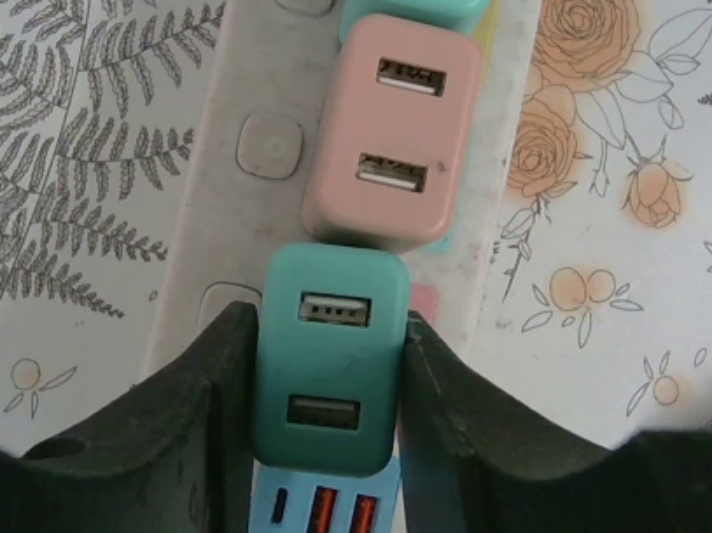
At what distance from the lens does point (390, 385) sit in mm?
123

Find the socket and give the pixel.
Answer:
(265, 44)

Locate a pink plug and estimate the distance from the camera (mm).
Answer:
(378, 130), 123 mm

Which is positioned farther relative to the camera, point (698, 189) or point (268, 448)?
point (698, 189)

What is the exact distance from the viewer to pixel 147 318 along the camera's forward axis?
19.0 cm

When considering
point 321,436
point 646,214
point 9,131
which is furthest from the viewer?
point 646,214

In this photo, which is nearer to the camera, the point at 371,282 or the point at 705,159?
the point at 371,282

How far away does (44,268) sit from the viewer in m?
0.187

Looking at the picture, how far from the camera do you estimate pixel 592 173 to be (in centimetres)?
20.6

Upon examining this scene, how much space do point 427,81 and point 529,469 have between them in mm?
81

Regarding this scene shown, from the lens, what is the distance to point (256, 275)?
0.164 meters

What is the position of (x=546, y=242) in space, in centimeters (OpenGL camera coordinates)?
(5.6, 0.7, -20.5)

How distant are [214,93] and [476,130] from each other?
0.214 feet

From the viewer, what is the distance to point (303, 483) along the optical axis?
6.51 inches

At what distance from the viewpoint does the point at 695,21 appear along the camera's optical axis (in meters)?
0.211

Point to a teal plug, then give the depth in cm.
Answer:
(326, 381), 12.1 cm

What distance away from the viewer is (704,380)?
211 millimetres

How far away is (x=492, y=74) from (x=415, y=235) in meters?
0.068

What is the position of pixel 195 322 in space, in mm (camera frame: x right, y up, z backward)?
(-38, -13, -162)

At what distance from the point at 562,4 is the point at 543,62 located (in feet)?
0.062
